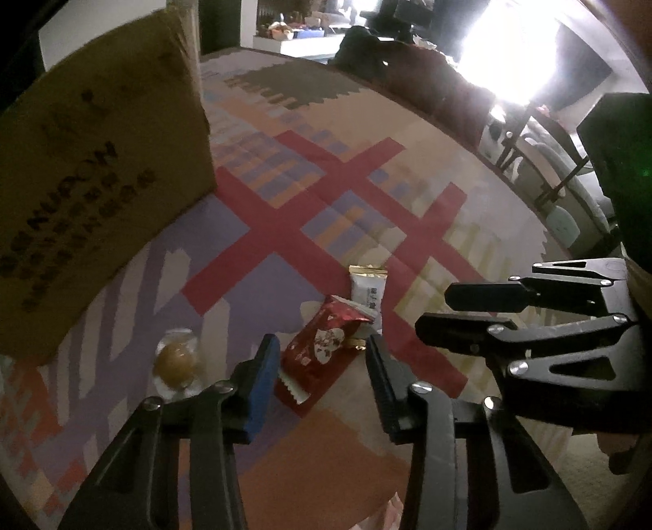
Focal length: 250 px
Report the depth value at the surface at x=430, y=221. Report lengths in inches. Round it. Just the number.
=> 8
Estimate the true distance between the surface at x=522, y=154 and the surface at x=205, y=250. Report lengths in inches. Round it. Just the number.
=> 43
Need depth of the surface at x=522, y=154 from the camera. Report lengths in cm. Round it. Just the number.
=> 66
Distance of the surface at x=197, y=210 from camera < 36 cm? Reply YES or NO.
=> YES
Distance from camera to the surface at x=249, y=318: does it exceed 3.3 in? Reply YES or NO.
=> YES
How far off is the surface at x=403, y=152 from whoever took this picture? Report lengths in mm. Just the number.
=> 242
